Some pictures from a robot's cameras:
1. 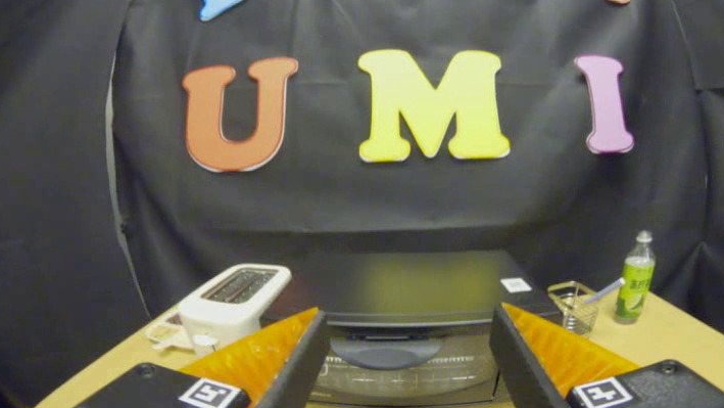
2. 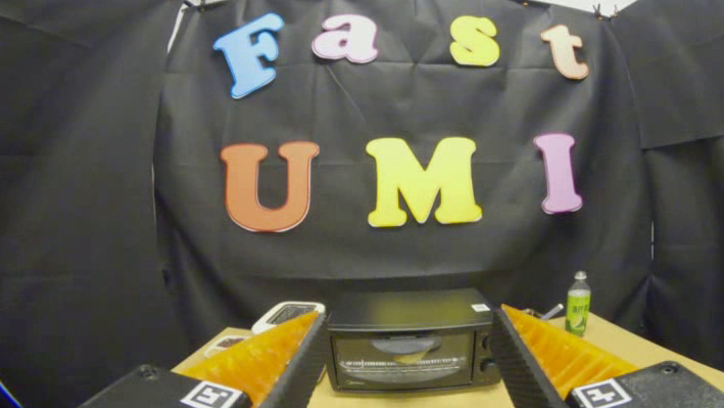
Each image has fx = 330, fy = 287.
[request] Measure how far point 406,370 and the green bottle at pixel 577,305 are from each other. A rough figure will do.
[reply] Approx. 45 cm.
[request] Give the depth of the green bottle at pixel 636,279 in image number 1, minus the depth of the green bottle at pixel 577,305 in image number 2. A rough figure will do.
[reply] -23 cm.
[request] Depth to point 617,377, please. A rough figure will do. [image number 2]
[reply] Approx. 6 cm.
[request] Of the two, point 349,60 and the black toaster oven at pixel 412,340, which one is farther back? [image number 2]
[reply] Point 349,60.
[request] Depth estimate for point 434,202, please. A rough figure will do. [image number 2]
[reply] Approx. 99 cm.
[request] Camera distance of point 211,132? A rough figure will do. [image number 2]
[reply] Approx. 104 cm.
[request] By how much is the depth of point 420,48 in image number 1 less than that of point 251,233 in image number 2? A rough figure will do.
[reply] 27 cm.
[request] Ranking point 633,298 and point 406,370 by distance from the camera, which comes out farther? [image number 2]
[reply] Point 633,298.
